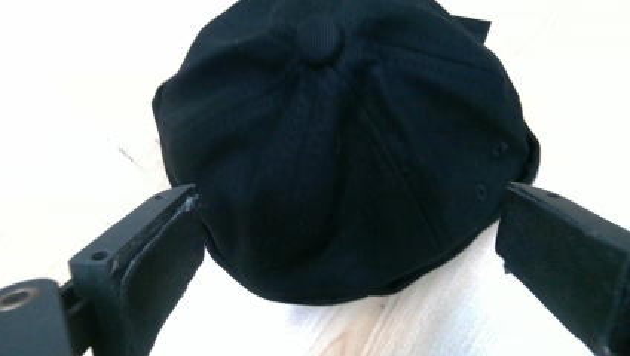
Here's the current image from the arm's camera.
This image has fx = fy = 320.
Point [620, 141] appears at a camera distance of 259 mm.
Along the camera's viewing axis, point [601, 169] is 254 mm out.
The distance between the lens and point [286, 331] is 231 mm.
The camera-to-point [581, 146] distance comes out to 260 mm.
